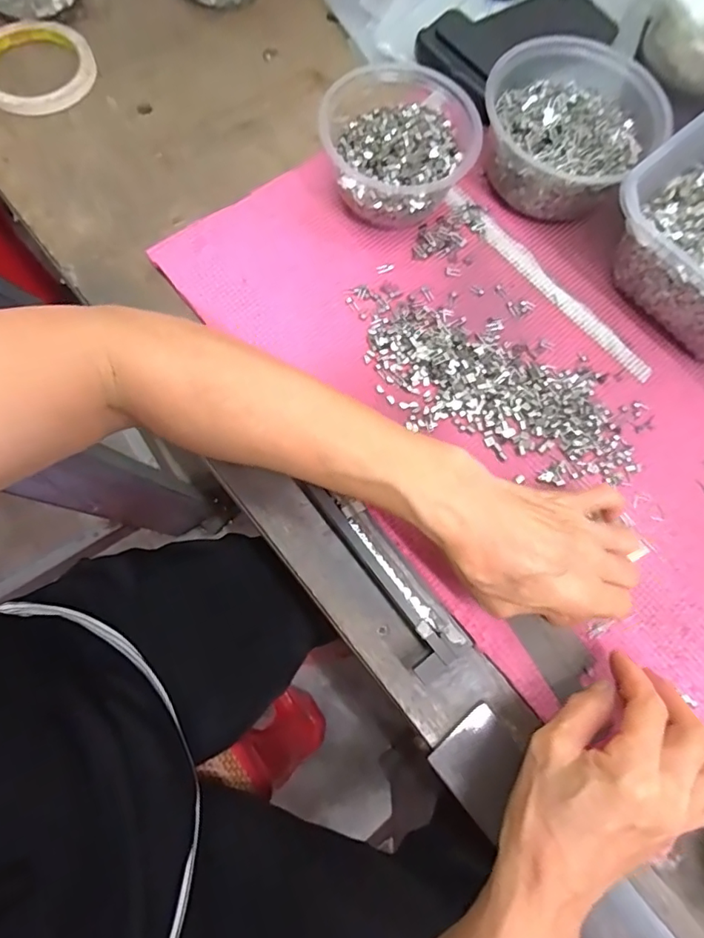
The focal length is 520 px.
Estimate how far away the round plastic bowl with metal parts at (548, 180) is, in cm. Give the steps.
Opposite edges: (489, 128), (672, 128)
Actual size ≈ 14.4 cm
Size in the image = 672 - 489 = 183 px
Distance = focal length * actual size / size in the image = 520 * 14.4 / 183 = 40.9 cm
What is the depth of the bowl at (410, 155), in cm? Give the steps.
Opposite edges: (319, 136), (483, 136)
Actual size ≈ 12.6 cm
Size in the image = 483 - 319 = 164 px
Distance = focal length * actual size / size in the image = 520 * 12.6 / 164 = 40.0 cm
